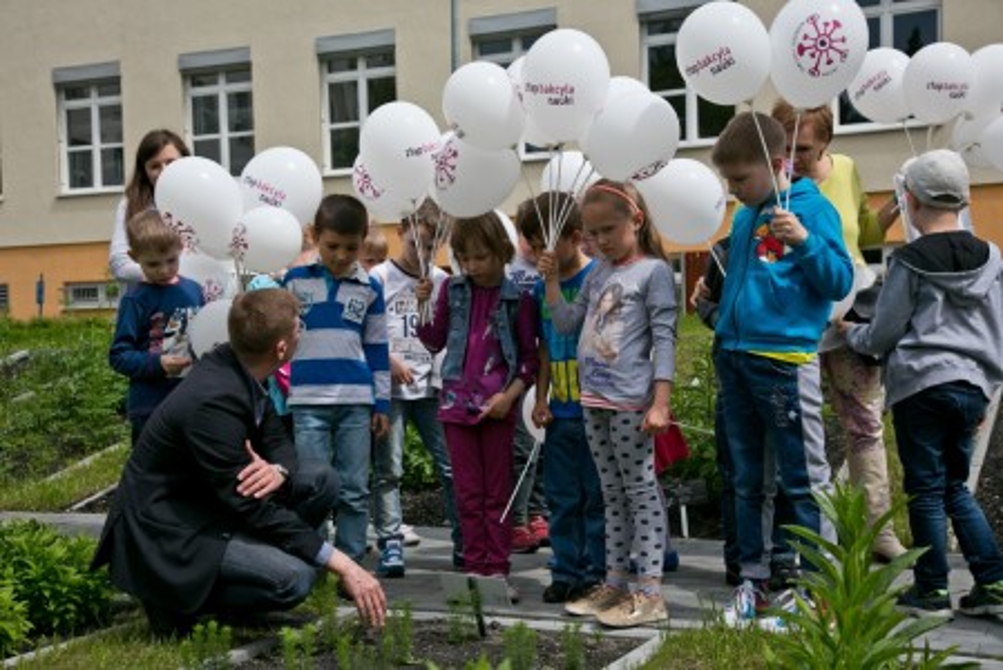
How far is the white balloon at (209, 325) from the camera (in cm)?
526.6
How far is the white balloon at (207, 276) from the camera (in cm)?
573.8
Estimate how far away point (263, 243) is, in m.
5.500
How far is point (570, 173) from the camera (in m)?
5.750
